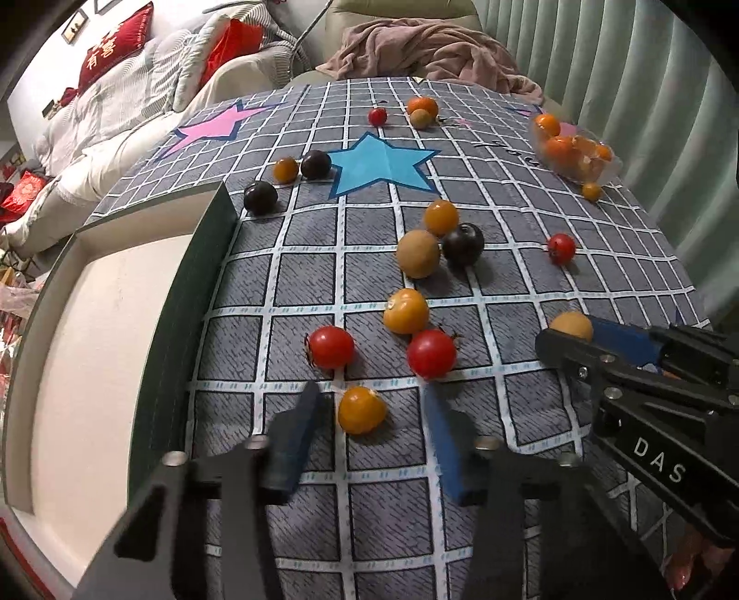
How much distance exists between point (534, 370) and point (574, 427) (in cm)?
4.0

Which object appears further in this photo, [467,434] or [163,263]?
[163,263]

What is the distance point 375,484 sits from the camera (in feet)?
0.34

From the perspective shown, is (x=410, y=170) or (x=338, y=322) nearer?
(x=338, y=322)

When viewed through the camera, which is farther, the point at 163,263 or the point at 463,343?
the point at 163,263

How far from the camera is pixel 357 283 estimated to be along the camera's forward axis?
6.25 inches

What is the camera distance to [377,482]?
0.345 feet

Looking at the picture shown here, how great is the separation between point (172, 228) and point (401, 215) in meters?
0.18

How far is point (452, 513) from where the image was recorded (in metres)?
0.10

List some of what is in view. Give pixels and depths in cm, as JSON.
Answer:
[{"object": "small glossy yellow-orange tomato", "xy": [361, 410], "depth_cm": 10.9}]

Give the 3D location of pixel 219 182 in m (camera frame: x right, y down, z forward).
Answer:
(-0.108, -0.094, 0.164)

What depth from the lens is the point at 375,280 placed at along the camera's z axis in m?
0.16

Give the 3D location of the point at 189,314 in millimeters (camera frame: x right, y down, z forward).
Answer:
(-97, -1, 128)

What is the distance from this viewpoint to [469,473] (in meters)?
0.07

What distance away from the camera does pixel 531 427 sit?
11.4 cm

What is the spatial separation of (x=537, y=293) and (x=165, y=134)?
1.21 m

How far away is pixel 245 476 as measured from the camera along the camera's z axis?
2.42 inches
